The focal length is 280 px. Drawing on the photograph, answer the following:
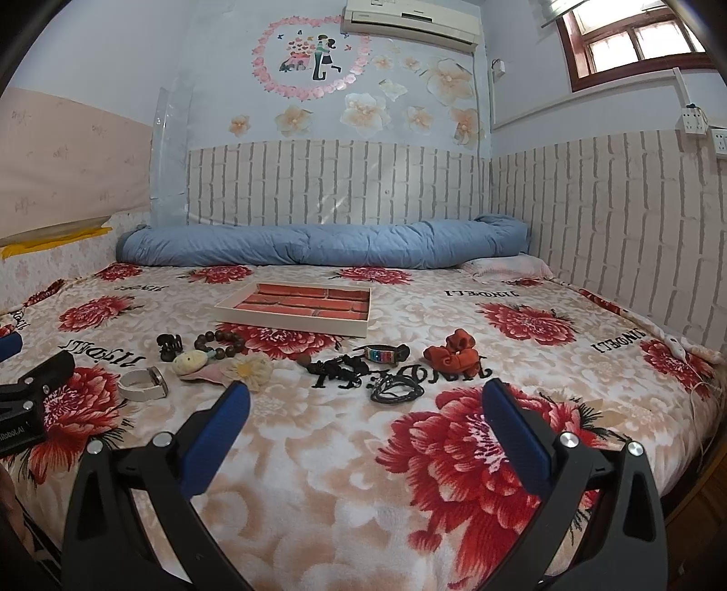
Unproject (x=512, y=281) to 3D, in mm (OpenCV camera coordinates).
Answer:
(607, -70, 1039)

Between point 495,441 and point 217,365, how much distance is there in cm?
39.9

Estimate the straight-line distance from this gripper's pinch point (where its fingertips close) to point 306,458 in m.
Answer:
0.170

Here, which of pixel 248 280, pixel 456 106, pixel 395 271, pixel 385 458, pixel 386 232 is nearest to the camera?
pixel 385 458

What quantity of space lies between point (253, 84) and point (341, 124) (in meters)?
0.623

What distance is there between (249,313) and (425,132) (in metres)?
1.451

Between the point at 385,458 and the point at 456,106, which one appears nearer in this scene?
the point at 385,458

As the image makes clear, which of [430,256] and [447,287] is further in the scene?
[430,256]

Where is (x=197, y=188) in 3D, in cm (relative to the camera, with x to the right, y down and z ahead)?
(-98.7, -65.0, 135.5)

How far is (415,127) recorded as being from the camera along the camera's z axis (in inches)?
54.97

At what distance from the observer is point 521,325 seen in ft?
2.006

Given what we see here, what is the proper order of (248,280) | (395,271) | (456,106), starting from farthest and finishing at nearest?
(456,106), (395,271), (248,280)

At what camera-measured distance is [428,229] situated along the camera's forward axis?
1.211 metres

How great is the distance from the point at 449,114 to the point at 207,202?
153.6cm

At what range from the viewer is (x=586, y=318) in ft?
2.163

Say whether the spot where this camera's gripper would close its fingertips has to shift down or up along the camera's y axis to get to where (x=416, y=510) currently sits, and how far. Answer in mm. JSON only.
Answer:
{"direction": "down", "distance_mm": 143}

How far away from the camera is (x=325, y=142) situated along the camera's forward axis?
54.30 inches

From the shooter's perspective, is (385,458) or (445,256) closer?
(385,458)

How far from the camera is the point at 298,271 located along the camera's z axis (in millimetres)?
1047

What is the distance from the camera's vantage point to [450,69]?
1.273m

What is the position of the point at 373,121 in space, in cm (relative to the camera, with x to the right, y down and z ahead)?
(5.1, -100.1, 136.4)

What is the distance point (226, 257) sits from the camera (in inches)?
42.24

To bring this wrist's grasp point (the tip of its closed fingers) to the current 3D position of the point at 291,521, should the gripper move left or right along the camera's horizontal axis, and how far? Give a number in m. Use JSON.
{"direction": "left", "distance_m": 0.060}

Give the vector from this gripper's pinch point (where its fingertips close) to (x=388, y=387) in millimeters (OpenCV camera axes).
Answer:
(33, 89, 252)

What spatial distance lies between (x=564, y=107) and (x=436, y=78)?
0.848m

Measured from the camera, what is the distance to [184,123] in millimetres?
1195

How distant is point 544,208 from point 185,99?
6.946 ft
